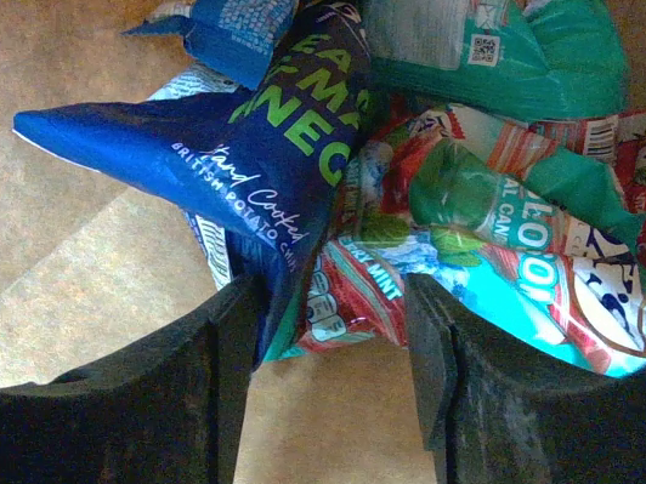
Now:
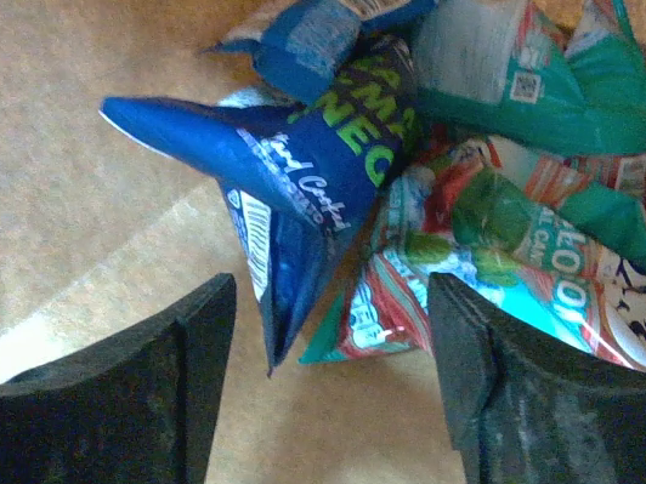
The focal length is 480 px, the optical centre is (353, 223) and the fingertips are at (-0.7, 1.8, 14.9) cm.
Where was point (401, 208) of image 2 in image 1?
[358, 187]
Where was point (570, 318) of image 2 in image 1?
[537, 297]
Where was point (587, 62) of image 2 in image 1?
[547, 19]
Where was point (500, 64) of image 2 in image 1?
[456, 27]
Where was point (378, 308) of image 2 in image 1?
[337, 298]
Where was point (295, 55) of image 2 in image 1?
[229, 31]
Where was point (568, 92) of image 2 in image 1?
[529, 53]
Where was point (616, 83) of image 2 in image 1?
[579, 39]
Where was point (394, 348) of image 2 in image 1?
[356, 339]
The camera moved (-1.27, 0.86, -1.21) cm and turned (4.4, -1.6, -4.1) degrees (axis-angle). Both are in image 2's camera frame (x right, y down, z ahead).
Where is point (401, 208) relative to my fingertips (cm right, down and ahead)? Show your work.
Same point in image 1: (358, 187)
Lens distortion: small
With the camera's turn undone = (358, 187) rotated by (-4.4, 1.6, 4.1) degrees = (373, 225)
Shift in x = 373 − 401 = -28 px
Pixels from centre = 373 − 353 = 20 px
Depth = (focal length × move right − pixels from centre × move ahead) / shift = (480 × (-1.27) − 20 × (-1.21)) / (-28) = (-609.6 − (-24.2)) / (-28) = -585.4 / (-28) = 20.9 cm
Right of the camera = (x − centre x) × depth / focal length = (401 − 353) × 20.9 / 480 = 2.1 cm
Down from the camera = (y − centre y) × depth / focal length = (208 − 223) × 20.9 / 480 = -0.7 cm
Offset = (right, down, depth) − fingertips = (2.1, -0.7, 20.9) − (-0.7, 1.8, 14.9) = (2.8, -2.5, 6.0) cm
Is that point where the fingertips would close? no
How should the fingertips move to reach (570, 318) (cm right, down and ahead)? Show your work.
Same point in image 1: (537, 297)
Lens distortion: small
With the camera's turn undone = (537, 297) rotated by (-4.4, 1.6, 4.1) degrees = (548, 350)
Shift in y = 350 − 318 = 32 px
Pixels from centre = 350 − 223 = 127 px
Depth = (focal length × move down − pixels from centre × move ahead) / shift = (480 × 0.86 − 127 × (-1.21)) / 32 = (412.8 − (-153.67)) / 32 = 566.47 / 32 = 17.7 cm
Right of the camera = (x − centre x) × depth / focal length = (570 − 353) × 17.7 / 480 = 8.0 cm
Down from the camera = (y − centre y) × depth / focal length = (318 − 223) × 17.7 / 480 = 3.5 cm
Offset = (right, down, depth) − fingertips = (8.0, 3.5, 17.7) − (-0.7, 1.8, 14.9) = (8.7, 1.7, 2.8) cm
Is that point where the fingertips would close? no
